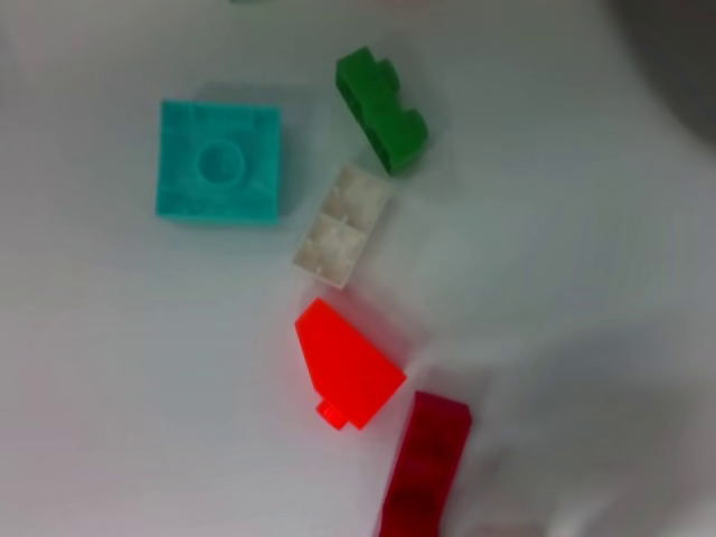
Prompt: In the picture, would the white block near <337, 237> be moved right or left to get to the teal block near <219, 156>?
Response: left

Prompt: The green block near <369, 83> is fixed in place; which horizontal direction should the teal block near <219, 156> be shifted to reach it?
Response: right

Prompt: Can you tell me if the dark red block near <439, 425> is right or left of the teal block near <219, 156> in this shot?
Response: right

